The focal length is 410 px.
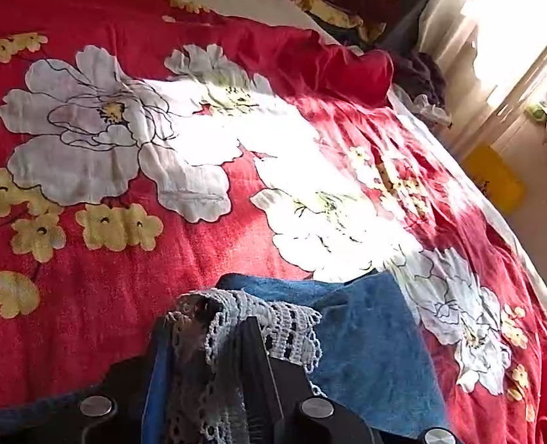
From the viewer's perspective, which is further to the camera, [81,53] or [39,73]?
[81,53]

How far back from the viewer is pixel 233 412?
10.7cm

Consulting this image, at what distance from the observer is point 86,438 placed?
62 mm

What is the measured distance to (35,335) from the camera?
0.13 m

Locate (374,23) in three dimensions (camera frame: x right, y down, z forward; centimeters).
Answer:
(52.1, -95.1, 175.2)

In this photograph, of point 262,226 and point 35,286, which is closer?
point 35,286

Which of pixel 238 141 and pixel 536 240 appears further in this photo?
pixel 536 240

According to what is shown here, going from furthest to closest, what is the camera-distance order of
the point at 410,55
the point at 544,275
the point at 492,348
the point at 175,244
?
the point at 410,55 → the point at 544,275 → the point at 492,348 → the point at 175,244

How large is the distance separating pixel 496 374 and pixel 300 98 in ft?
1.11

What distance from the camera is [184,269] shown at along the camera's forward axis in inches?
7.63

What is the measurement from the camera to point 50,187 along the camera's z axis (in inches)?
7.10

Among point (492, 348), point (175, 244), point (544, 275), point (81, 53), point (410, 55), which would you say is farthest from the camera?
point (410, 55)

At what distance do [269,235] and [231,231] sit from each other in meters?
0.03

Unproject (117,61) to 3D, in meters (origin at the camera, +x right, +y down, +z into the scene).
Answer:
(-0.118, -0.128, 0.282)

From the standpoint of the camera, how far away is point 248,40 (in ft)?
1.37

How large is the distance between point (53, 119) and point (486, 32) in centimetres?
199.0

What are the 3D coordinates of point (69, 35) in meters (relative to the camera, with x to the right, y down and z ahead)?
(-0.148, -0.145, 0.254)

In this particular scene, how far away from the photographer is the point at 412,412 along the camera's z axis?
0.19m

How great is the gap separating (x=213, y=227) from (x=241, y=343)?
0.12 meters

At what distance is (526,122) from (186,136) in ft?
5.82

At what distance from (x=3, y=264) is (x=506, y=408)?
1.201ft

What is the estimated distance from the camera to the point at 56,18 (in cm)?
27.5

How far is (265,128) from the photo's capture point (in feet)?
1.11
